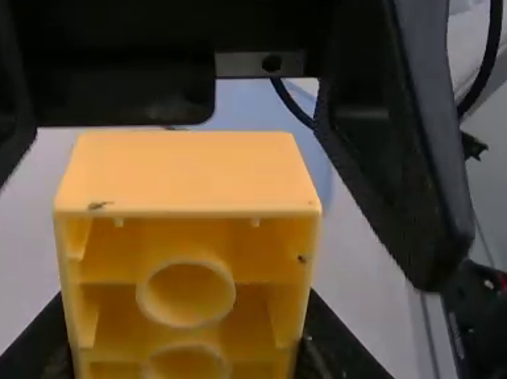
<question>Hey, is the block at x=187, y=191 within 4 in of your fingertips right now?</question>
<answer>yep</answer>
